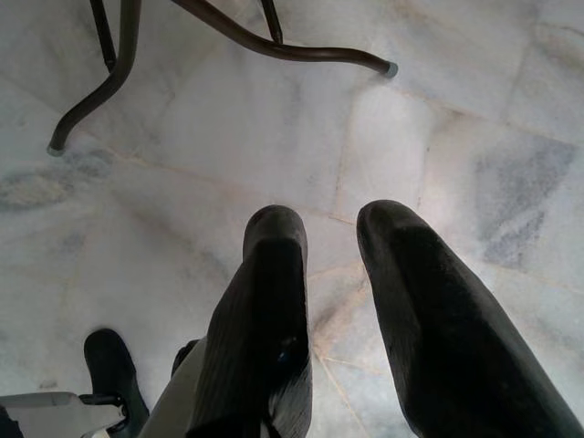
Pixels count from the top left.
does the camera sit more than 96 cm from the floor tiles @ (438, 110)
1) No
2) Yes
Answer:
1) No
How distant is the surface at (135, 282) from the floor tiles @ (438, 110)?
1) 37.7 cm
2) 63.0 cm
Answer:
2) 63.0 cm
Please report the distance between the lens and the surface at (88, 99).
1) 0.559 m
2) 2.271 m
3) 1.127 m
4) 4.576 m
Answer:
1) 0.559 m
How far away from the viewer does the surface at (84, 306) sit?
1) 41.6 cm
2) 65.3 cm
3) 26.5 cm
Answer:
2) 65.3 cm
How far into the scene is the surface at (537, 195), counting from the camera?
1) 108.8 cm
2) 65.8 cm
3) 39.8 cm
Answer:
2) 65.8 cm
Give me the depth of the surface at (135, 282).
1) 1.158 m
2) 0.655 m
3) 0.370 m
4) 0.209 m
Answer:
2) 0.655 m
